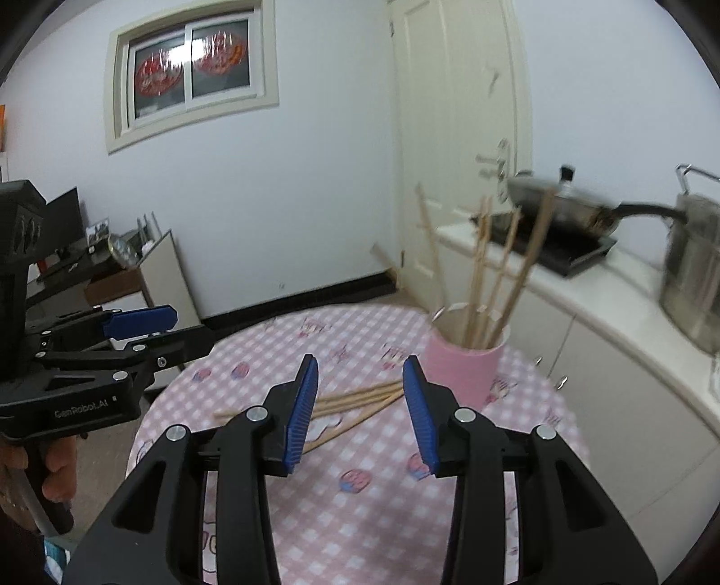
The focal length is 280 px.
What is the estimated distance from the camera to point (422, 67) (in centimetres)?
104.0

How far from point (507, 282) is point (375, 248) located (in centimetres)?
140.3

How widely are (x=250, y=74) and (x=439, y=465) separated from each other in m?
1.78

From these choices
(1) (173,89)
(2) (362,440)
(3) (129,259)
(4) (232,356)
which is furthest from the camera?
(1) (173,89)

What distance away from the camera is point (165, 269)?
1057 millimetres

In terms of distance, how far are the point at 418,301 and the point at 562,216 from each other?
4.482ft

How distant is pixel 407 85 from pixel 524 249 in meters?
1.30

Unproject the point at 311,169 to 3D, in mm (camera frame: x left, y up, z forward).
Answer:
(270, 698, 1450)

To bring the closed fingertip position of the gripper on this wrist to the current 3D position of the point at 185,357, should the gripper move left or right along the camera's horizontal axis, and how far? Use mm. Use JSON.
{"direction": "left", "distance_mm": 91}

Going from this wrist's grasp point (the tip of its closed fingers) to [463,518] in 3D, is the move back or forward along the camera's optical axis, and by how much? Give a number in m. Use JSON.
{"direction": "back", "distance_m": 0.088}

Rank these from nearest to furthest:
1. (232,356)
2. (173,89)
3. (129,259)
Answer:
(232,356)
(129,259)
(173,89)

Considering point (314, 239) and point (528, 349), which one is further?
point (314, 239)

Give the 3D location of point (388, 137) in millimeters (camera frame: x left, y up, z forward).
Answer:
(-178, 956, 1507)

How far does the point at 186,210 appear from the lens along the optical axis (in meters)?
1.26

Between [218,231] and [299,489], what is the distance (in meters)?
1.49

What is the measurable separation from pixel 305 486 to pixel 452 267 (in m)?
0.55

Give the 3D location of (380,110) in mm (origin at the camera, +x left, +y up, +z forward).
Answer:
(-126, 1096, 1412)

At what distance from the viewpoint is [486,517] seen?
40mm

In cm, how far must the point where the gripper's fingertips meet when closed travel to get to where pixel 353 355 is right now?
26.5

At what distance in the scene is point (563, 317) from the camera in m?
0.37

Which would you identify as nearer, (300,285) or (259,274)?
(259,274)

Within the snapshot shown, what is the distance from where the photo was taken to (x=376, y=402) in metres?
0.31

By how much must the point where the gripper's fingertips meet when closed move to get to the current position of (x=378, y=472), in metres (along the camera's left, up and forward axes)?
(-0.018, -0.140, 0.104)

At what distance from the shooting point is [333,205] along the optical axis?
1598 millimetres

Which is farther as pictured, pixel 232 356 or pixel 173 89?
pixel 173 89

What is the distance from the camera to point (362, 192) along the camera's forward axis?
1625 mm

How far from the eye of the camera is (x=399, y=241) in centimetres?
182.0
